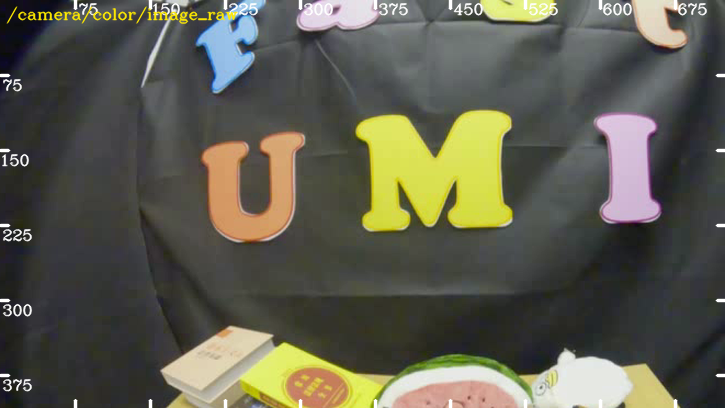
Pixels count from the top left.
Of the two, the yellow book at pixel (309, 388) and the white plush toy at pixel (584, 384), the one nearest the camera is the white plush toy.
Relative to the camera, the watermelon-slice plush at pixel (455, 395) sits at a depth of 49.3 centimetres.
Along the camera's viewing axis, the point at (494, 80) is 76.9 centimetres out.
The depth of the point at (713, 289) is 56.6 centimetres.
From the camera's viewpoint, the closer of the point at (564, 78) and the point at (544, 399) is the point at (544, 399).
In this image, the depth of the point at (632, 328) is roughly 65.7 centimetres.
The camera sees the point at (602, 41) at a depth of 67.0 centimetres.
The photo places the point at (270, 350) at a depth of 79.5 centimetres.
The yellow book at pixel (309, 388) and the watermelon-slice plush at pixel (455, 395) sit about 29.5 centimetres from each other.
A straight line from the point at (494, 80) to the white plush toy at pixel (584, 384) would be 77.9 centimetres long.
